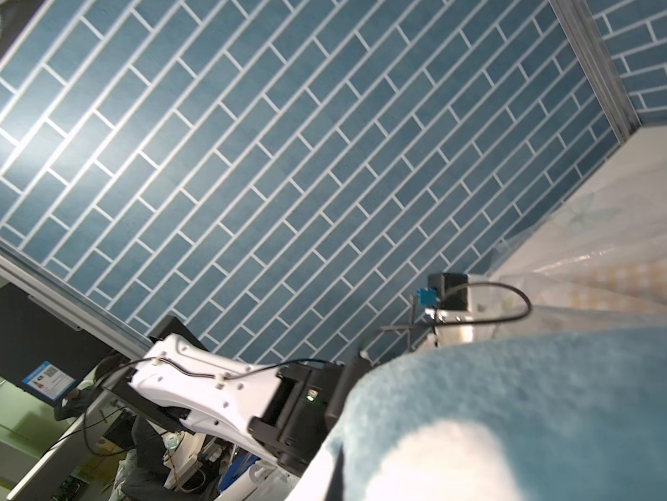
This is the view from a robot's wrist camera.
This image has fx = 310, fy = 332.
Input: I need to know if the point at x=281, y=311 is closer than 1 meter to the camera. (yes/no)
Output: Yes.
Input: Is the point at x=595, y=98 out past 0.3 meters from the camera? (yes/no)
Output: Yes.
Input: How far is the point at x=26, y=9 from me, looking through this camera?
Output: Approx. 0.511 meters.
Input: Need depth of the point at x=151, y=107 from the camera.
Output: Approx. 0.555 meters.
